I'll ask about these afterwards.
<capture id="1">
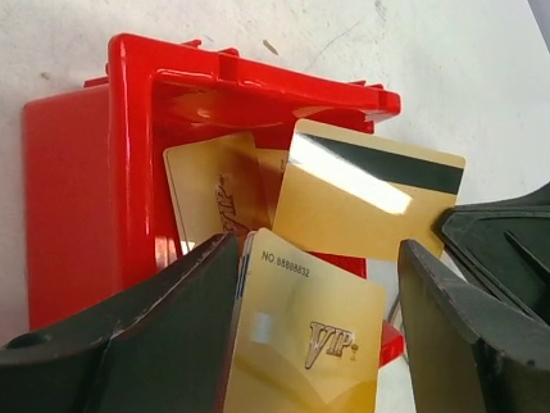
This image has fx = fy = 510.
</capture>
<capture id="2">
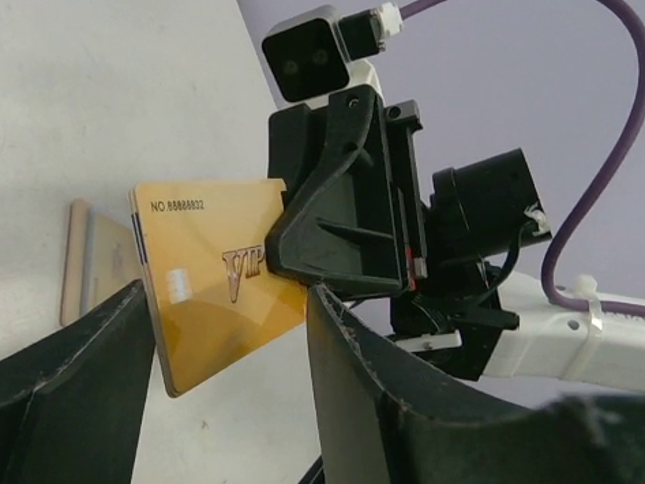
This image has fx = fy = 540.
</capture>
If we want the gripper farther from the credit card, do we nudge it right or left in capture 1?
left
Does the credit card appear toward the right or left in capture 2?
left
